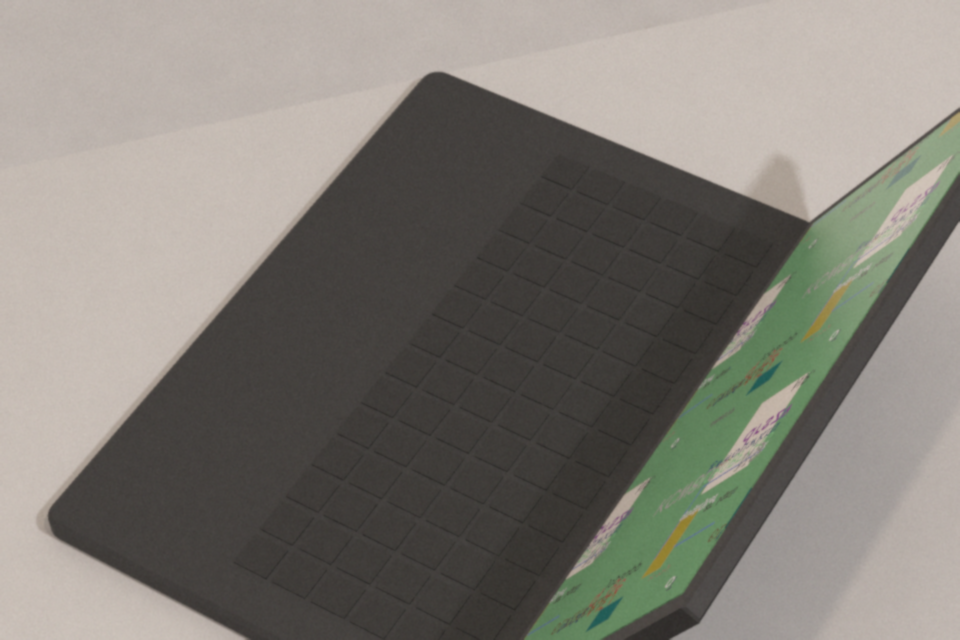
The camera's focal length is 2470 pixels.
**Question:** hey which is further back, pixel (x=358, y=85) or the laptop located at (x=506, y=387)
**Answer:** pixel (x=358, y=85)

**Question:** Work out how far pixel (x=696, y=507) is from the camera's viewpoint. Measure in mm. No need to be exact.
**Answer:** 882

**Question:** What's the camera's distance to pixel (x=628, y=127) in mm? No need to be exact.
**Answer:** 1175

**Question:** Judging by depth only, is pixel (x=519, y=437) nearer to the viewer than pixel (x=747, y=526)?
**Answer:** No

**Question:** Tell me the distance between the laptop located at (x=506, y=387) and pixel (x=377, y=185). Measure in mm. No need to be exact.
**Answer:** 134

